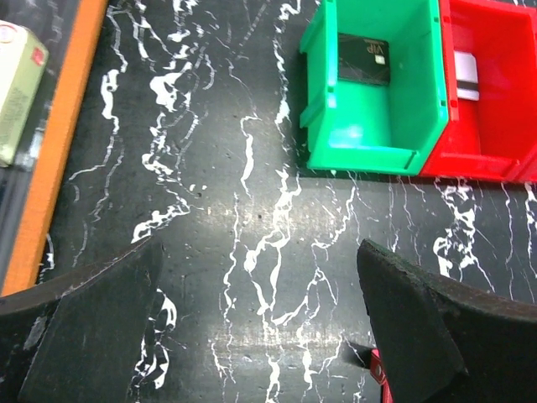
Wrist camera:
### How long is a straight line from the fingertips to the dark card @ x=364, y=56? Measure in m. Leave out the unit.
0.319

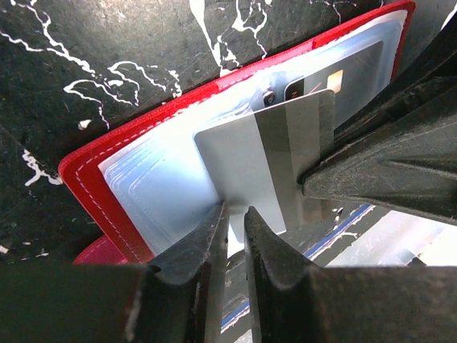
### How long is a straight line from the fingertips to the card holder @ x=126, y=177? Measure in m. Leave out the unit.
0.059

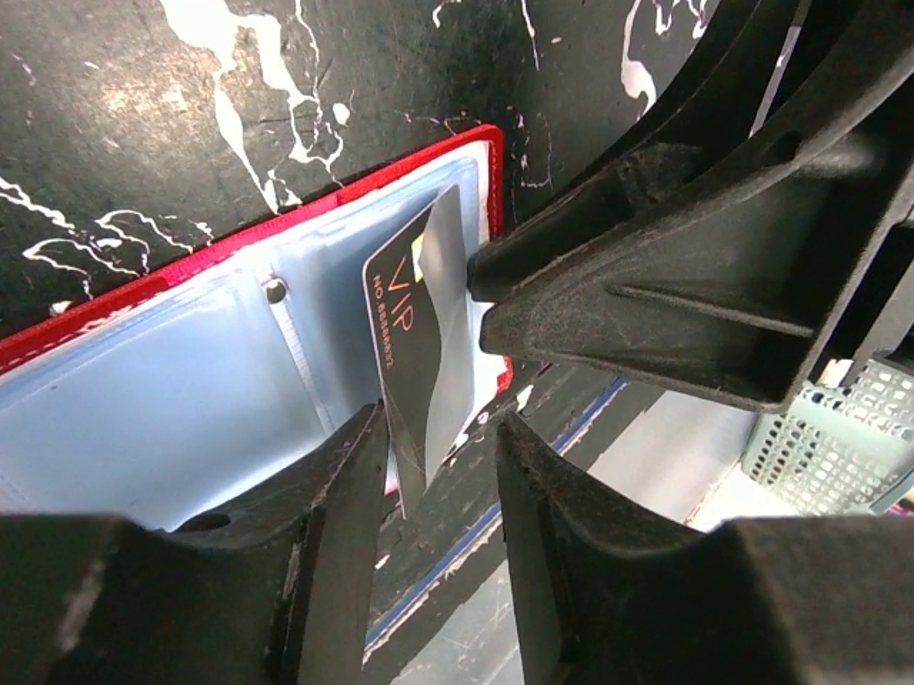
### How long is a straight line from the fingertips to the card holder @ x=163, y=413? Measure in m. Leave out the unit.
0.067

